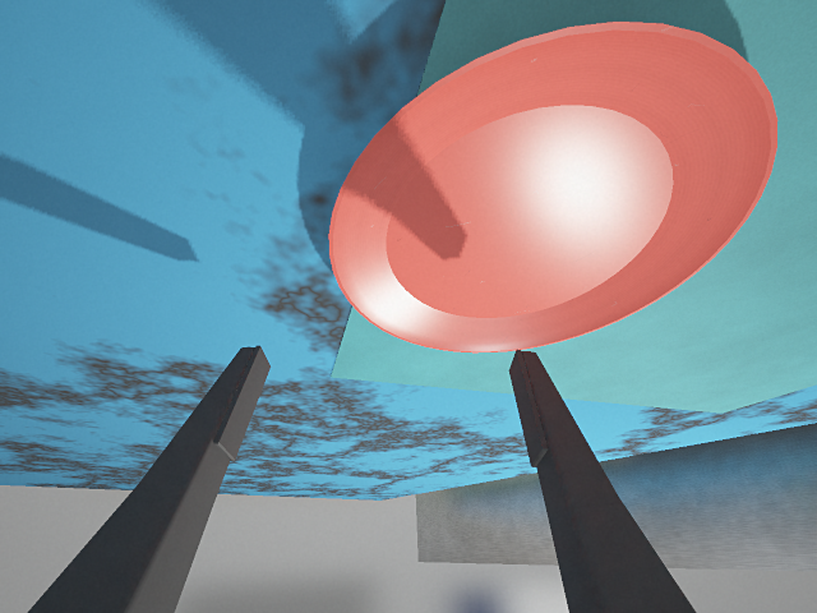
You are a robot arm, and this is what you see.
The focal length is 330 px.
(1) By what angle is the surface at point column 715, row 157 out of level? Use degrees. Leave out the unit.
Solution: 27
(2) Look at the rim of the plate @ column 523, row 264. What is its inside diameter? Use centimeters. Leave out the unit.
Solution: 14
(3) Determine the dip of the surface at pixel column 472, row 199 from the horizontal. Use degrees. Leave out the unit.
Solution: 0
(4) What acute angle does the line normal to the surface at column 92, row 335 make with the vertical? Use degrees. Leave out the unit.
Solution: 0
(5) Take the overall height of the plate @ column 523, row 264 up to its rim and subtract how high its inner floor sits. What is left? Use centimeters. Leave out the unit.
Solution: 1
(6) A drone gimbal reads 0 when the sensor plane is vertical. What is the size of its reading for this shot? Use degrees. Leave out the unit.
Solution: 35
